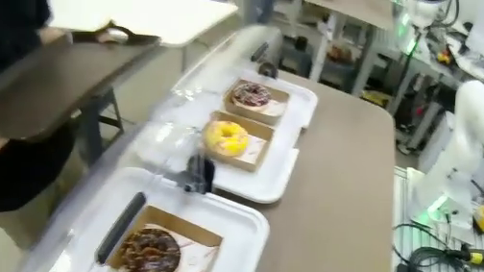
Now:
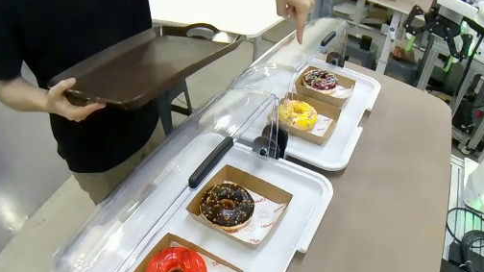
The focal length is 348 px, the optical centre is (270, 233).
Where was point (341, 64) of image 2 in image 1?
[274, 75]
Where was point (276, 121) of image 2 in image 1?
[200, 154]
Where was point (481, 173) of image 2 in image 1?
[427, 185]
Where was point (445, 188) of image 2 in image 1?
[390, 211]
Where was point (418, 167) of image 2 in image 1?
[360, 189]
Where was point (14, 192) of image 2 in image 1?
out of view
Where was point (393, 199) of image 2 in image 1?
[335, 229]
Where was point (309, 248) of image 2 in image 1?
out of view
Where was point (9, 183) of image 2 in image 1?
out of view
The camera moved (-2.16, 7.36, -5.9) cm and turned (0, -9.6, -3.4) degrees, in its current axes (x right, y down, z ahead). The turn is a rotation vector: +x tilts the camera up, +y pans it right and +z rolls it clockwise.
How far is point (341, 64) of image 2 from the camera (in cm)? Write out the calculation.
Match in image 1: (274, 75)
Lens distortion: too large to triangulate
Depth by eye ≈ 93.7 cm
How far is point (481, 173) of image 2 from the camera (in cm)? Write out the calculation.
Match in image 1: (427, 185)
Lens distortion: too large to triangulate
Depth by eye ≈ 90.9 cm
